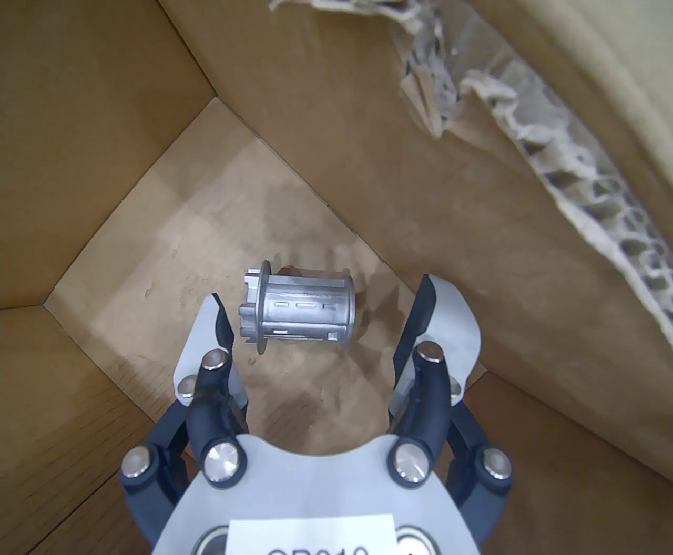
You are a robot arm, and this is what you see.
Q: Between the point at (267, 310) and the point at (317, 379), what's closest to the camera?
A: It looks like the point at (267, 310) is nearer.
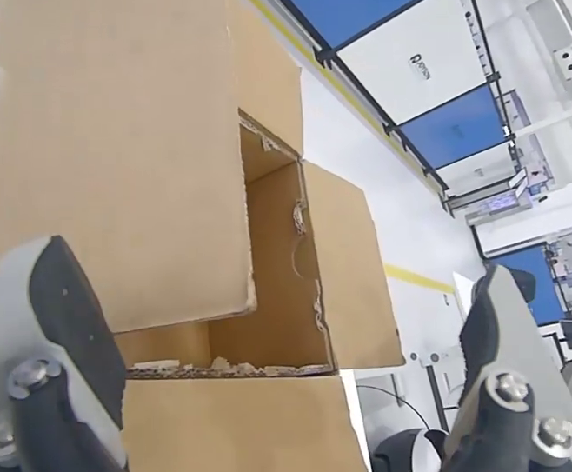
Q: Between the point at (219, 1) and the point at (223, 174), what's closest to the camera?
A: It looks like the point at (223, 174) is nearer.
